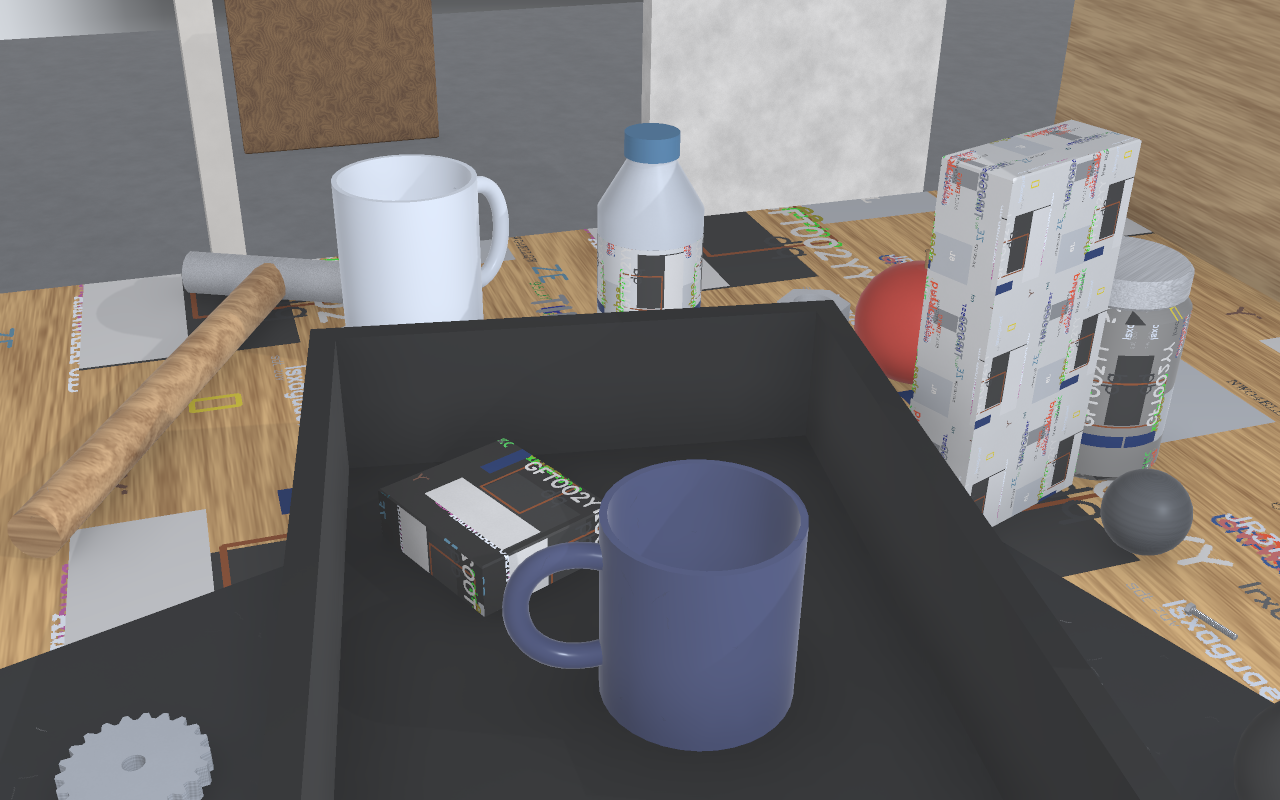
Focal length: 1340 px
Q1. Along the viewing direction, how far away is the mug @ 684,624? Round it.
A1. 18 inches

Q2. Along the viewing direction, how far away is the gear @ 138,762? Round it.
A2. 19 inches

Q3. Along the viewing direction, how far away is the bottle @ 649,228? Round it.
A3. 28 inches

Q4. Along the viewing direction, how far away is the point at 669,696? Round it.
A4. 19 inches

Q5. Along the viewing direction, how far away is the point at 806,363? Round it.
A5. 27 inches

